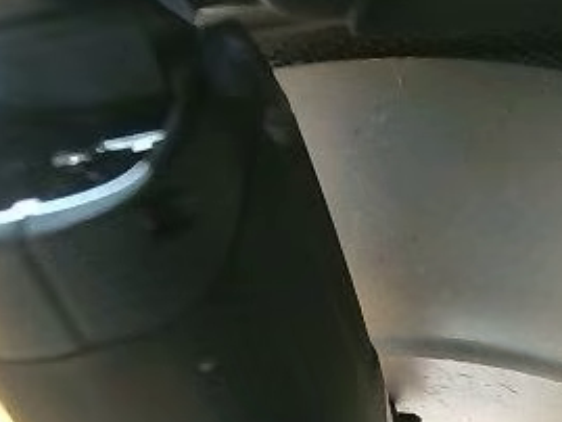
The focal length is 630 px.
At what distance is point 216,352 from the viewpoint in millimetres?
58

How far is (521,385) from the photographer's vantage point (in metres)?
0.101

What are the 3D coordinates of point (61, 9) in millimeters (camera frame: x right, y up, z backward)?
(-15, 14, -53)

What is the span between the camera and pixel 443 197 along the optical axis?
89mm

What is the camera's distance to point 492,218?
0.088 m

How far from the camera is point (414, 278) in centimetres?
9.4

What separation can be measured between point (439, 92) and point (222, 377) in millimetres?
48

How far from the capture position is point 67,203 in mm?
53

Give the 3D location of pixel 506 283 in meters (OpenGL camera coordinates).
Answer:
(0.034, -0.010, -0.091)

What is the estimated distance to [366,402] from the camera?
7.0cm

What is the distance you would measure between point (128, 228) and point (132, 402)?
0.059ft

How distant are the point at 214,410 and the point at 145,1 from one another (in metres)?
0.035

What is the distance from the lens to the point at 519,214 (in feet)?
0.287

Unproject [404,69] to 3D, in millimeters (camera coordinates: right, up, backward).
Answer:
(16, 18, -84)

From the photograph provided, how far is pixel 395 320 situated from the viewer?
3.81 inches

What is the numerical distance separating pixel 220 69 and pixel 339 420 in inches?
1.45

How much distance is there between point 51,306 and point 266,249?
0.018 metres
